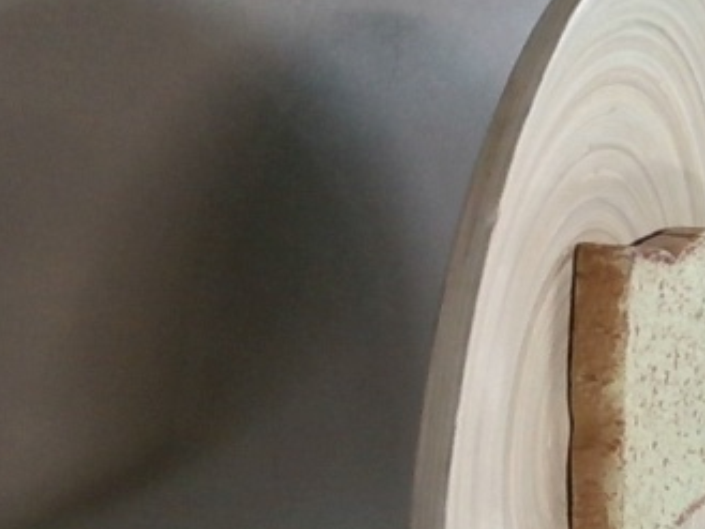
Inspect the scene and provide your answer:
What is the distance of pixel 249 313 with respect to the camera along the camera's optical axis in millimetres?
272

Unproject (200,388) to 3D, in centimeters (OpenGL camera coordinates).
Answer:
(-4.5, -3.7, -25.5)

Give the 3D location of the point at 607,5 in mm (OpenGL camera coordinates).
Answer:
(60, 61, -194)

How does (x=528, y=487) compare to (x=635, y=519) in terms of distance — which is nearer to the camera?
(x=528, y=487)

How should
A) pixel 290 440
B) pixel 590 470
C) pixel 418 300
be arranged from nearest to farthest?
pixel 590 470, pixel 290 440, pixel 418 300

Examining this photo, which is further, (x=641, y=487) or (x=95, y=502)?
(x=641, y=487)

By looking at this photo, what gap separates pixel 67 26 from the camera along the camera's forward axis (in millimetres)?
212

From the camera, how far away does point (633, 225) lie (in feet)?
0.905

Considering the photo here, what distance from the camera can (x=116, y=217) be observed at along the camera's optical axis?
0.227 metres

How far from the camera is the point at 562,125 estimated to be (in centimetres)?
20.3

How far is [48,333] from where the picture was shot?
0.211 metres

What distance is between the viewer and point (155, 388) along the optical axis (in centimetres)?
24.0

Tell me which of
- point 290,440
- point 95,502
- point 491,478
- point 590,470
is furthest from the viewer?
point 290,440

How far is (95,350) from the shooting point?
8.76 inches

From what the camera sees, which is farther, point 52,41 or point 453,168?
point 453,168

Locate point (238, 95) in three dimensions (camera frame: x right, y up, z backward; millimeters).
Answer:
(-33, 50, -262)

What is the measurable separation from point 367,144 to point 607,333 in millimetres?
125

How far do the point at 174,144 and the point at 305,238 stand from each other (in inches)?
2.57

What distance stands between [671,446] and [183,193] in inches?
7.06

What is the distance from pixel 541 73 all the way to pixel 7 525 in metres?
0.159

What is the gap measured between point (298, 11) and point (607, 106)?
4.35 inches

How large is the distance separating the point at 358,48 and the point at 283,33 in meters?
0.043

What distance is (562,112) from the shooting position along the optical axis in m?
0.199
